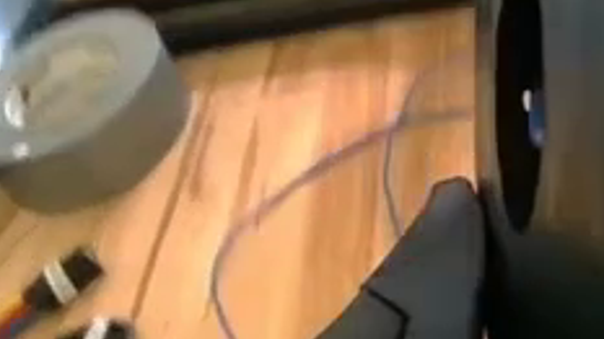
<question>how wide is the tape roll, more than 31 cm?
(A) Yes
(B) No</question>
<answer>(B) No</answer>
<question>How much distance separates the camera from the tape roll?
(A) 50.5 cm
(B) 84.6 cm
(C) 141.7 cm</question>
<answer>(A) 50.5 cm</answer>
